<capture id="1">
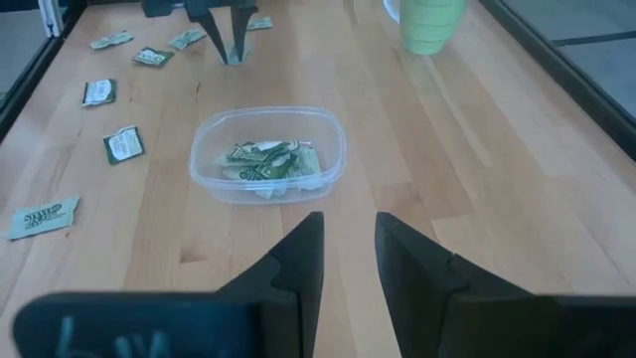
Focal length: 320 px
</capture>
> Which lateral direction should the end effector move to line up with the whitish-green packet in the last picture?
left
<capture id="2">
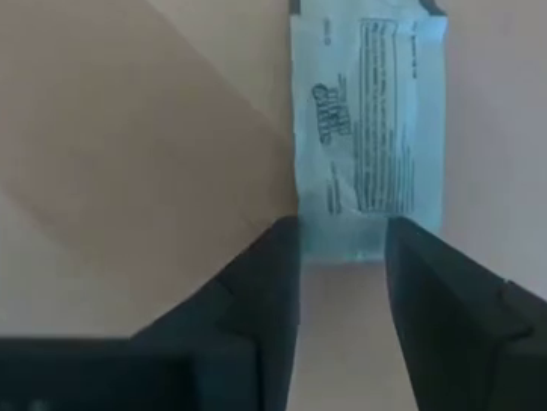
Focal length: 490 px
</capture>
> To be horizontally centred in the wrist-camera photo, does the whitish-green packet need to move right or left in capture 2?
left
